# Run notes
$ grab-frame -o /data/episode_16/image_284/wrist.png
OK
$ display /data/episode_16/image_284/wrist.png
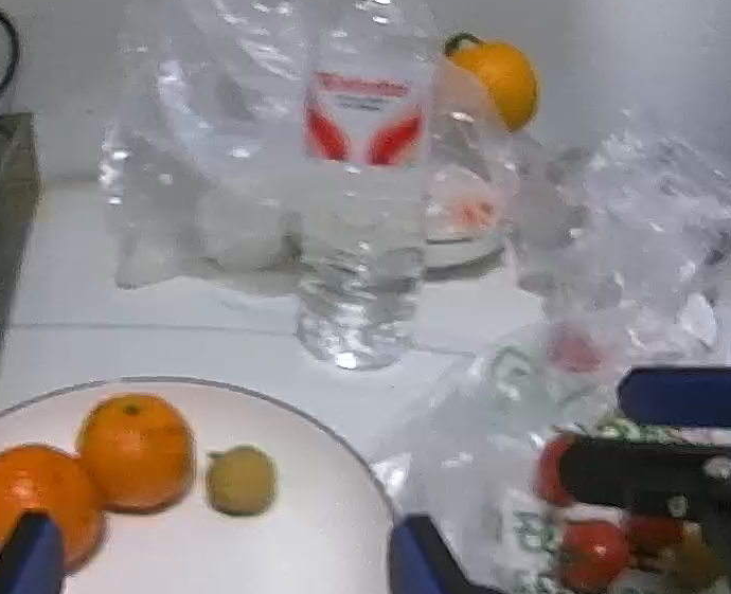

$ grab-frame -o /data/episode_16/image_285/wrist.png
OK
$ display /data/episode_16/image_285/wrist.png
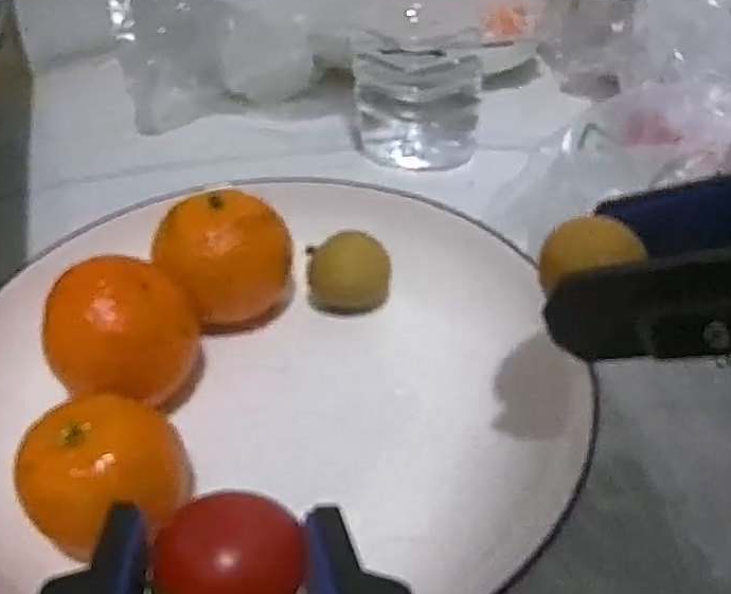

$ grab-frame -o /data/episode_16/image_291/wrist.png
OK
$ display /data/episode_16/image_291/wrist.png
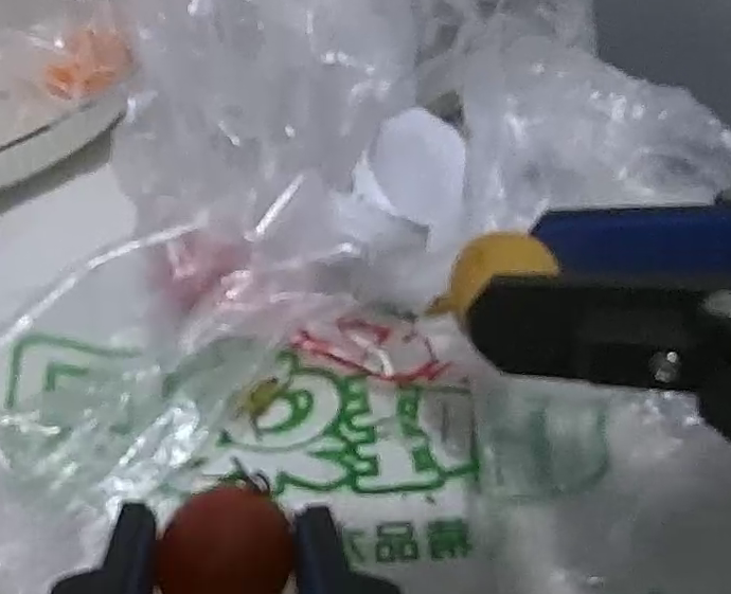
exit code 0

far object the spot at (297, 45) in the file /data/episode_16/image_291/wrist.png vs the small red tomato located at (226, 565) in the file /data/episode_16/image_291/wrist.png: the spot at (297, 45) in the file /data/episode_16/image_291/wrist.png
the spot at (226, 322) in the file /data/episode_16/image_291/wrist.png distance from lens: 15 centimetres
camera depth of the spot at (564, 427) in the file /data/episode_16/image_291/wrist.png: 18 centimetres
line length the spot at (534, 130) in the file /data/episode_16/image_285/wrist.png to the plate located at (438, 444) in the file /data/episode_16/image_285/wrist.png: 24 centimetres
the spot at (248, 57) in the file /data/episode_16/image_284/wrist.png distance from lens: 32 centimetres
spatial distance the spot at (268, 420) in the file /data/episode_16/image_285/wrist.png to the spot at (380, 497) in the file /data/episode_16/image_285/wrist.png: 4 centimetres
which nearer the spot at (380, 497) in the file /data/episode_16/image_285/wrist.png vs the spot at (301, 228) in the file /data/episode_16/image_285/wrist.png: the spot at (380, 497) in the file /data/episode_16/image_285/wrist.png
